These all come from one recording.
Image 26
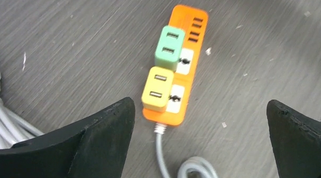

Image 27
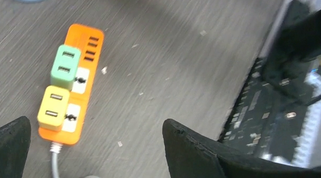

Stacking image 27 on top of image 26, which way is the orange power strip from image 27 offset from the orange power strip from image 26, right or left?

Left.

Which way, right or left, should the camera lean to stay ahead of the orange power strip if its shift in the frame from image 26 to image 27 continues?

Left.

